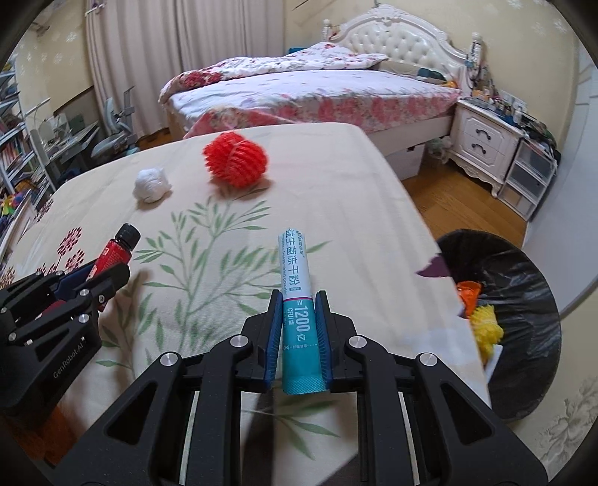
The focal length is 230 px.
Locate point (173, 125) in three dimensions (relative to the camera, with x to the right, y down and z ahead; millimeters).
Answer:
(-1124, -1034, 1639)

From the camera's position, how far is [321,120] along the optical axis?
71.5 centimetres

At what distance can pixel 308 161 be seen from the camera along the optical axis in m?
0.269

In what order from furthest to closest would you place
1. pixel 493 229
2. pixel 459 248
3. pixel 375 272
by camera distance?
1. pixel 493 229
2. pixel 459 248
3. pixel 375 272

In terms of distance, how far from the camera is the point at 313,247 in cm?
17.7

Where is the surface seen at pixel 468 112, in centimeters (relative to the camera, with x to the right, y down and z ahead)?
(116.8, -89.7, 109.3)

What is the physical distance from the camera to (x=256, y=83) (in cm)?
80.8

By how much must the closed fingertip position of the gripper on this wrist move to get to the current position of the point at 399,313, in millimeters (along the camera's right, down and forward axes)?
(64, 10, 6)

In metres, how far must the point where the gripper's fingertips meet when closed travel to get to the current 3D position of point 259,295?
0.036

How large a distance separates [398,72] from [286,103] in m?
1.448

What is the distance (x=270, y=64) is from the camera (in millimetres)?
1140

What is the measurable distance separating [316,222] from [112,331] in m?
0.197

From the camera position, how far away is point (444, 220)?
1.096 m

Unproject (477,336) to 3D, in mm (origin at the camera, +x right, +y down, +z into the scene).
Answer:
(224, 120, 207)

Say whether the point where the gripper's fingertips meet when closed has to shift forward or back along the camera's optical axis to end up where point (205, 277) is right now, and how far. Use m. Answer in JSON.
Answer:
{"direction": "forward", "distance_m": 0.034}

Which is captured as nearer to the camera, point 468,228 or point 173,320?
point 173,320

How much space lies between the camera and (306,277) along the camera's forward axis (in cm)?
12.6

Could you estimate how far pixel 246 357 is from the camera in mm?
73

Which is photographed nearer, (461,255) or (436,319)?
(436,319)

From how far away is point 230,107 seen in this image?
1.591ft

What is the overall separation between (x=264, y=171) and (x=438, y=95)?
1.433 meters

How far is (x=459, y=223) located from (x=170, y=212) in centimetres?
134.7

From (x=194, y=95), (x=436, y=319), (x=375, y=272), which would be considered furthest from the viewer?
(x=194, y=95)

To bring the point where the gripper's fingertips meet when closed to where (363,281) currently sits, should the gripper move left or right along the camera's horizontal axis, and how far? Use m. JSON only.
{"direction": "right", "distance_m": 0.042}

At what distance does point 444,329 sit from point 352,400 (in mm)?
75

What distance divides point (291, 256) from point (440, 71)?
2.200 metres

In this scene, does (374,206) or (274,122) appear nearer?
(374,206)
